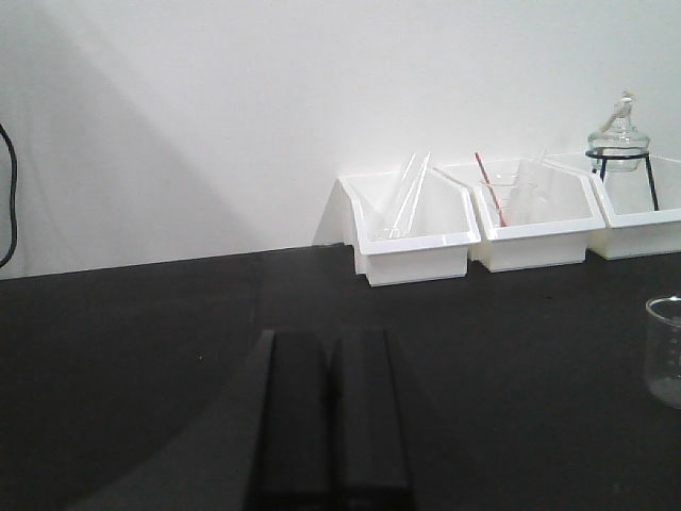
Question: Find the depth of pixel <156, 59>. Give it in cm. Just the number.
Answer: 78.3

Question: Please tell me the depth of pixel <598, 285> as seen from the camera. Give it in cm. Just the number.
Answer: 63.7

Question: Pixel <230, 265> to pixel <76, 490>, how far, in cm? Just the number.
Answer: 46.4

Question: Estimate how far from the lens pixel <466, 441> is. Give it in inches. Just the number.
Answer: 15.5

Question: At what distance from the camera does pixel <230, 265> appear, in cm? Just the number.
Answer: 82.2

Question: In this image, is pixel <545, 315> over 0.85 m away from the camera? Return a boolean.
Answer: false

